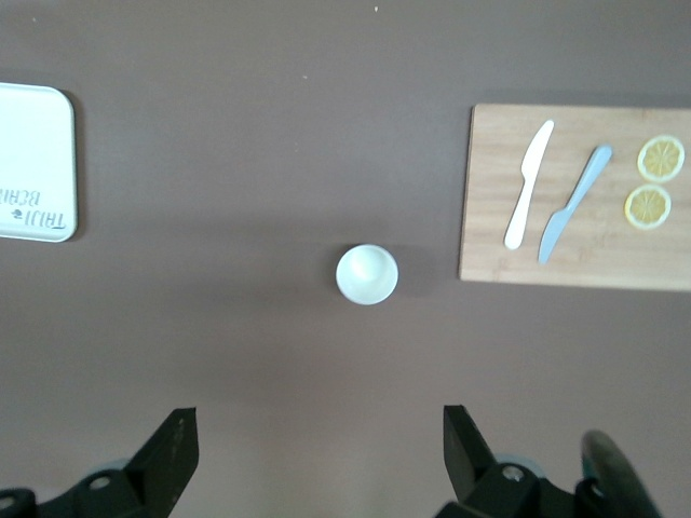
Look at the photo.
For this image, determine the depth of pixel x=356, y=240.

23.7 in

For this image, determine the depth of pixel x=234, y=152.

23.2 in

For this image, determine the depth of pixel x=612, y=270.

22.6 in

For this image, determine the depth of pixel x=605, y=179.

21.7 in

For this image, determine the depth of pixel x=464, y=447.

4.7 in

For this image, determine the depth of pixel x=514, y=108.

21.4 in

